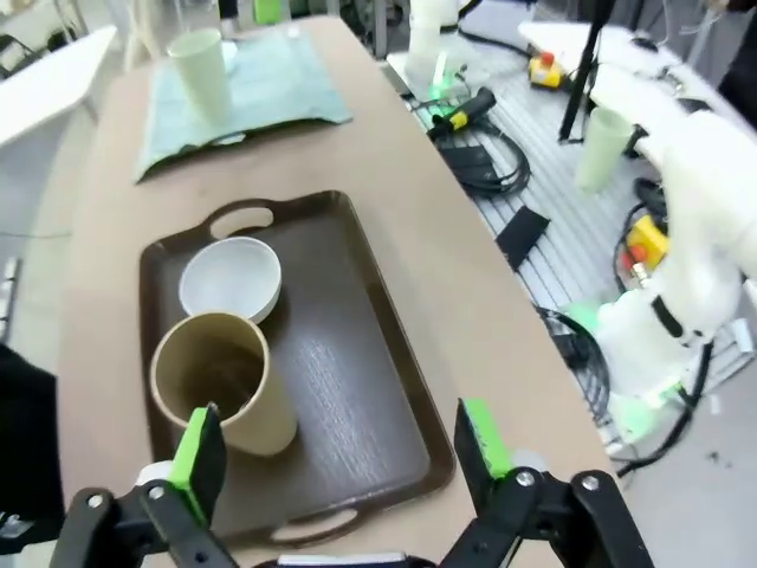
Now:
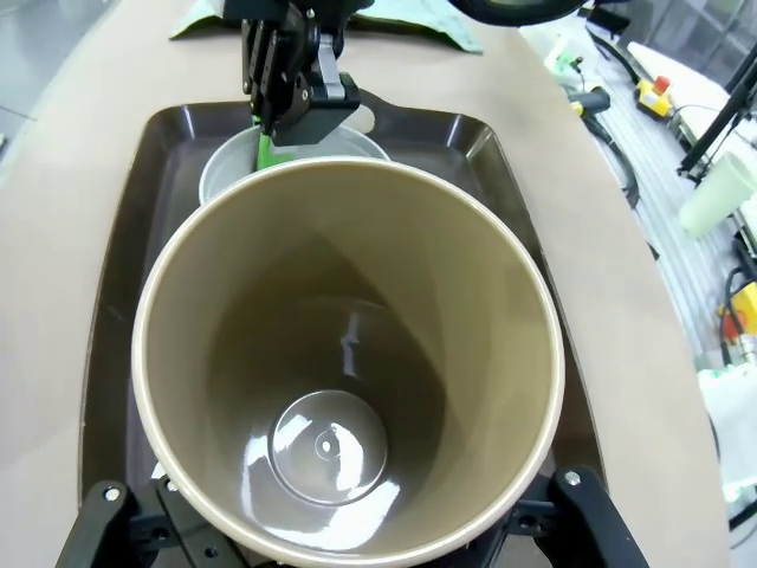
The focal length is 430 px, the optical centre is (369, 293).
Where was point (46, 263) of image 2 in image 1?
[106, 358]
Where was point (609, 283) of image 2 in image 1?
[451, 273]
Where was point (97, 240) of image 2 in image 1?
[132, 338]
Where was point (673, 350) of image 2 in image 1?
[513, 306]
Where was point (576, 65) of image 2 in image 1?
[461, 74]
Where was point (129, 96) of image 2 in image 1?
[121, 239]
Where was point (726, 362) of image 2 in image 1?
[622, 292]
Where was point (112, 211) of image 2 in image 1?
[135, 318]
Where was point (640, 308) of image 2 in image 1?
[479, 283]
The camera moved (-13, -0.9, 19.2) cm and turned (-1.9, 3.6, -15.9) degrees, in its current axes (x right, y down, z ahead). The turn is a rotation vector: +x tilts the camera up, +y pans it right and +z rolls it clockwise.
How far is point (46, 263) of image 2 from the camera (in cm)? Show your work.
Match in image 1: (106, 358)
Lens distortion: too large to triangulate
Estimated depth ≈ 24.7 cm
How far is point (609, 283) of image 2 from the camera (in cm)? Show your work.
Match in image 1: (451, 273)
Lens distortion: too large to triangulate
Estimated depth ≈ 32.2 cm
